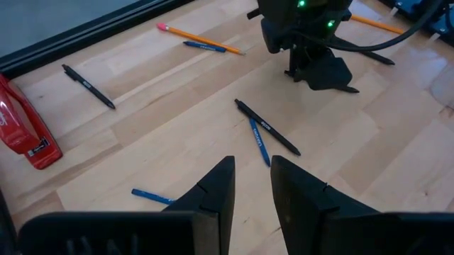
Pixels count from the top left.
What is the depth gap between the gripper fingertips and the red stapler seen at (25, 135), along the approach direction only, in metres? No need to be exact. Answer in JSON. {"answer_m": 0.19}
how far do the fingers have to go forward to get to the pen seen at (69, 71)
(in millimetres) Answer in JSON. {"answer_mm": 330}
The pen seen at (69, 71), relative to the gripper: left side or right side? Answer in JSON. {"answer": "left"}
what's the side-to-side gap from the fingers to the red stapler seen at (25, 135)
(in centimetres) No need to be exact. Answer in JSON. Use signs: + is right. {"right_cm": -29}
